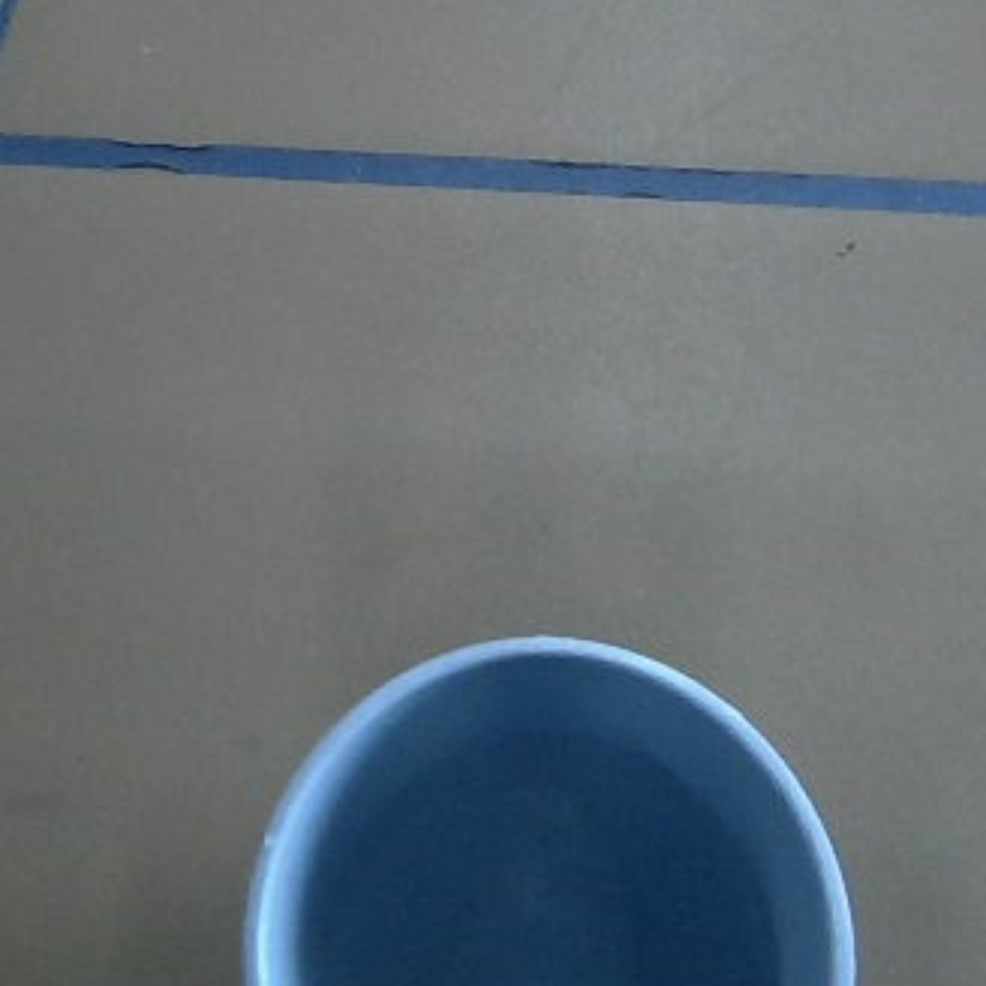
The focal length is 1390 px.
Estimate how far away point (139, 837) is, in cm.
29.4
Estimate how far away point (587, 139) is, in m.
0.37
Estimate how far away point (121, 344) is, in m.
0.35
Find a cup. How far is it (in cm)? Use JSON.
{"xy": [551, 894], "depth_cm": 26.5}
